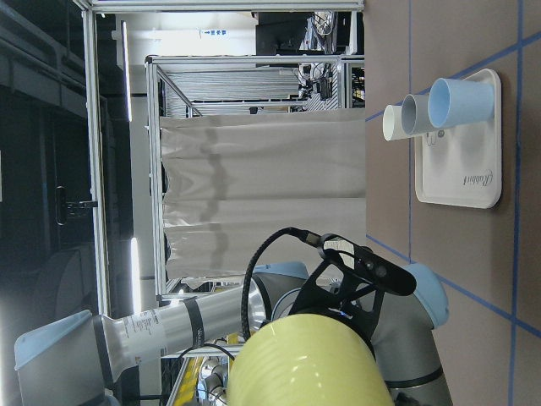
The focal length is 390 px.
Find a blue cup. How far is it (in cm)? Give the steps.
Pixel: (457, 101)
Endpoints: (461, 80), (461, 123)
Size in the image = 123 − 80 = 43 px
Physical size ≈ 6.4 cm
Depth = focal length × physical size / size in the image = 390 × 6.4 / 43 = 58.0 cm
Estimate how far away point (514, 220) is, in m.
0.571
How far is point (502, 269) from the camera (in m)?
0.602
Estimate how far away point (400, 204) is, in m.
1.030
